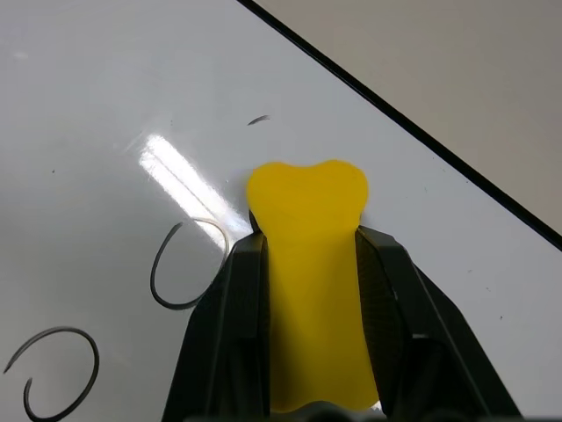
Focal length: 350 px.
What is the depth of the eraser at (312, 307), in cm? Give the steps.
Actual size: about 6.2 cm
Opposite edges: (306, 166), (317, 399)
Apparent size = sqrt((317 - 306)^2 + (399 - 166)^2) = 233 px
Distance = focal length * actual size / apparent size = 350 * 6.2 / 233 = 9.3 cm
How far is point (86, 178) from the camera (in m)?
0.125
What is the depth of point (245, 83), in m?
0.137
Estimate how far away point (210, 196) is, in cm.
12.4
